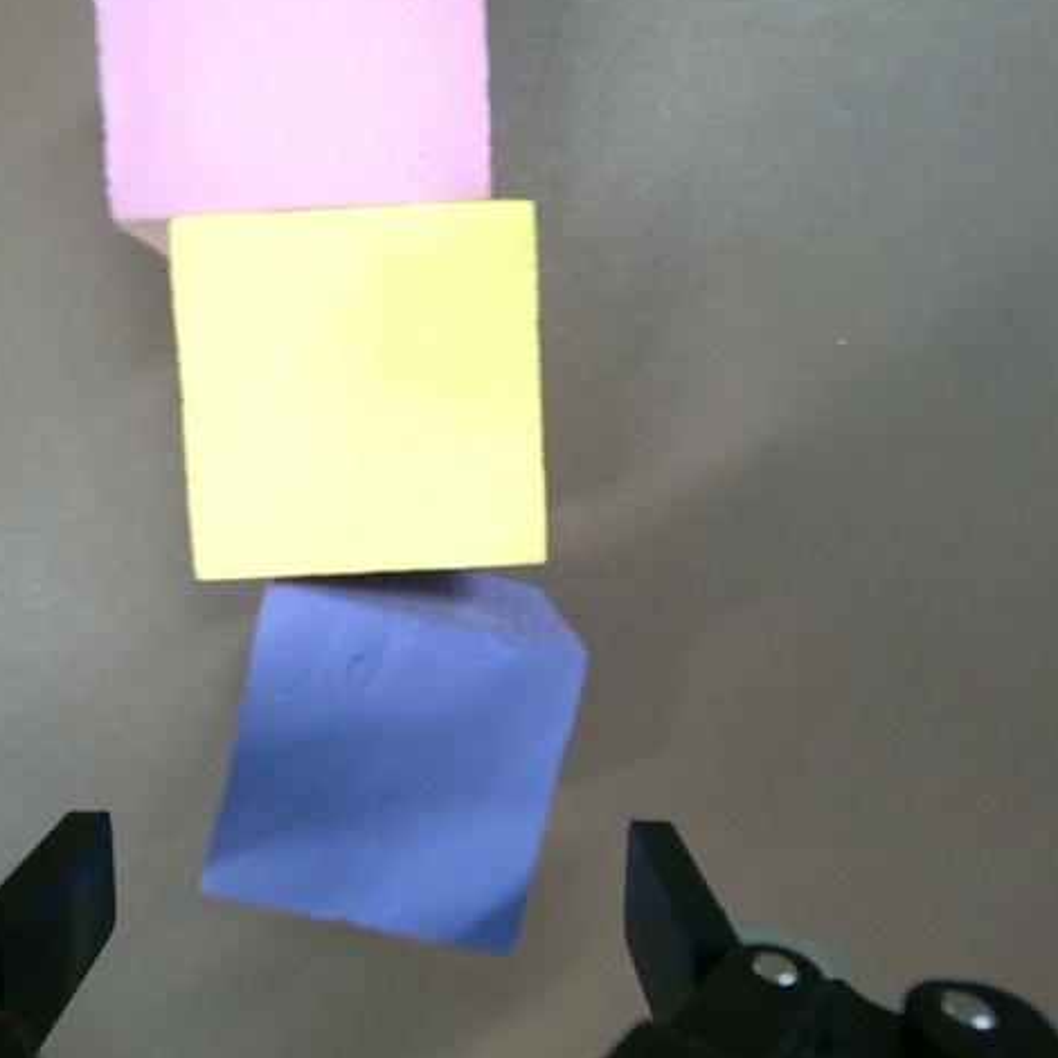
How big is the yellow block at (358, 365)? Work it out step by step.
True span: about 5.8 cm
Opposite edges: (351, 210), (368, 570)
Span in pixels = sqrt((368 - 351)^2 + (570 - 210)^2) = 360 px
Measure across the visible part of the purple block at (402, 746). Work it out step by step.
True span: about 5.7 cm
Opposite edges: (244, 712), (556, 780)
Span in pixels = sqrt((556 - 244)^2 + (780 - 712)^2) = 319 px
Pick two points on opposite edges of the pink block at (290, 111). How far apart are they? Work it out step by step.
True span: about 6.2 cm
Opposite edges: (106, 117), (486, 105)
Span in pixels = sqrt((486 - 106)^2 + (117 - 105)^2) = 380 px
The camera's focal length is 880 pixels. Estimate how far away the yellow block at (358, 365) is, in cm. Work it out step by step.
Depth = focal length * true span / span in pixels = 880 * 5.8 / 360 = 14.2 cm
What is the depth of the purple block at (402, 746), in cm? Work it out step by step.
Depth = focal length * true span / span in pixels = 880 * 5.7 / 319 = 15.7 cm
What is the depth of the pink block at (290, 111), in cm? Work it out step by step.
Depth = focal length * true span / span in pixels = 880 * 6.2 / 380 = 14.4 cm
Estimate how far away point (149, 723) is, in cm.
21.5
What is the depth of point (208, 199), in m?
0.142
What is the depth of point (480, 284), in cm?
14.1
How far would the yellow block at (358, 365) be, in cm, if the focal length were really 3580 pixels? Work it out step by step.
Depth = focal length * true span / span in pixels = 3580 * 5.8 / 360 = 57.7 cm
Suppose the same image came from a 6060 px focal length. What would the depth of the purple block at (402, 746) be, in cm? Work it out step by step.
Depth = focal length * true span / span in pixels = 6060 * 5.7 / 319 = 108.3 cm
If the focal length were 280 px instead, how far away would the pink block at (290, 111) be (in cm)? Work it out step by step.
Depth = focal length * true span / span in pixels = 280 * 6.2 / 380 = 4.6 cm
